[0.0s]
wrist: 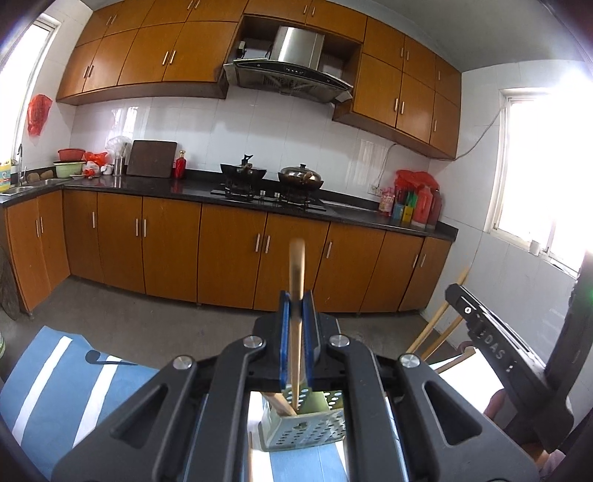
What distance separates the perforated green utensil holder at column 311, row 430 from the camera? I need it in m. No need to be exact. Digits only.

0.2

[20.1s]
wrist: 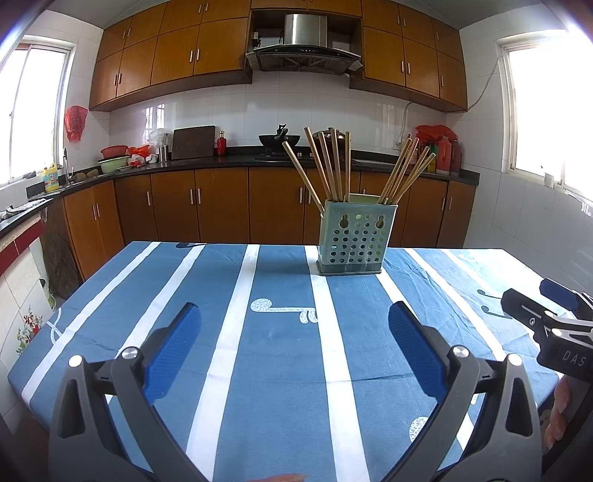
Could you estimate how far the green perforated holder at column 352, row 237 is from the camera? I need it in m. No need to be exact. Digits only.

0.4

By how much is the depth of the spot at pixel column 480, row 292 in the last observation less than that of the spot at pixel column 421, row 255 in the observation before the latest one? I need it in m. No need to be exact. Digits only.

1.2

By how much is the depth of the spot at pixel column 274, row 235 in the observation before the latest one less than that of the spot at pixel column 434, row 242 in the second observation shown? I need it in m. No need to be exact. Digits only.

0.4

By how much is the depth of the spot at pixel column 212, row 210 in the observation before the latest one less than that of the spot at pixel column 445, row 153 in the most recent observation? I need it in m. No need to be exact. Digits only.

0.4

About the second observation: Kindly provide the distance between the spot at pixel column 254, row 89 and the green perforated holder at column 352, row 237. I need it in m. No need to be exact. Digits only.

1.9

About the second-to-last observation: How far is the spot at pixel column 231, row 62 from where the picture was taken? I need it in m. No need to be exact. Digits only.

1.2

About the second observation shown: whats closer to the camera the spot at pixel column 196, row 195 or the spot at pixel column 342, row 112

spot at pixel column 196, row 195

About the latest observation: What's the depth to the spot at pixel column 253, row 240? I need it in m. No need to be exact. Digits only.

1.6

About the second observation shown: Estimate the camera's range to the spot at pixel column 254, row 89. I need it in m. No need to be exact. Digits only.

1.7

